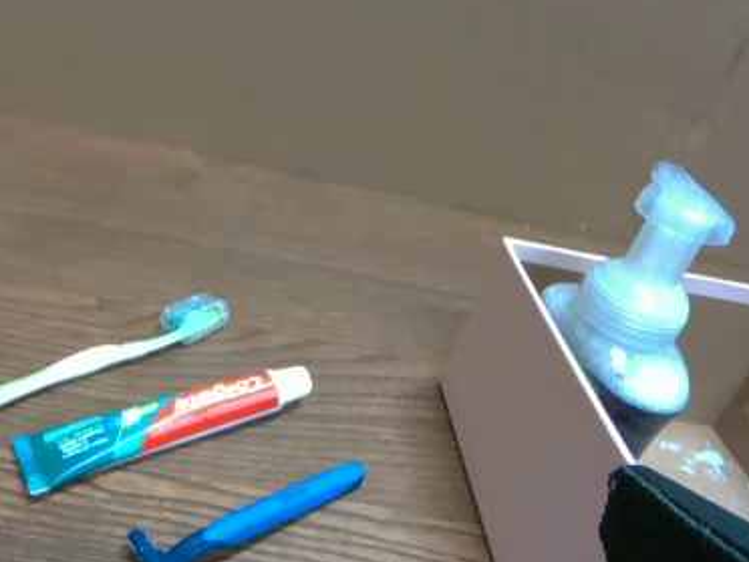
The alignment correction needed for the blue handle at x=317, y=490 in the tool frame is 13mm to the right and 150mm down.
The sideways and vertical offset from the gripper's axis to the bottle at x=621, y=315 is 136mm to the right and 66mm down.
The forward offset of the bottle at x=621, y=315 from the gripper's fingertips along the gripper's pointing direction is 159mm.
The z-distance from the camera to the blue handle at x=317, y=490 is 293mm.
